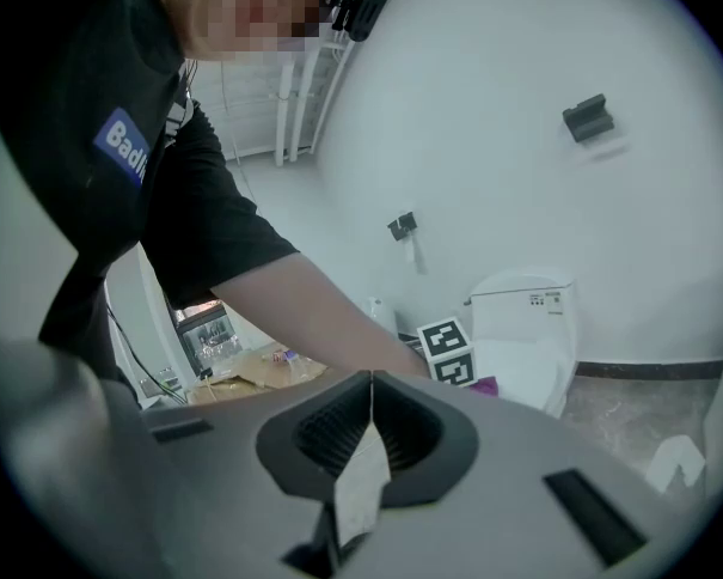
### Pick the farther one: pixel (422, 212) or pixel (459, 133).
pixel (422, 212)

### I need the actual distance from pixel (374, 148) to pixel (343, 220), not the on-screen one. Use meters. Leave out the unit.
0.93

### Calculate the distance from pixel (422, 212) to pixel (433, 371). Use meters. Leave out the unit.
1.08

### camera to pixel (484, 342) distance pls
Use meters. Leave out the unit.
0.59

### How much distance separates the camera from pixel (374, 148)? Use meters. Leave out the unit.
1.15

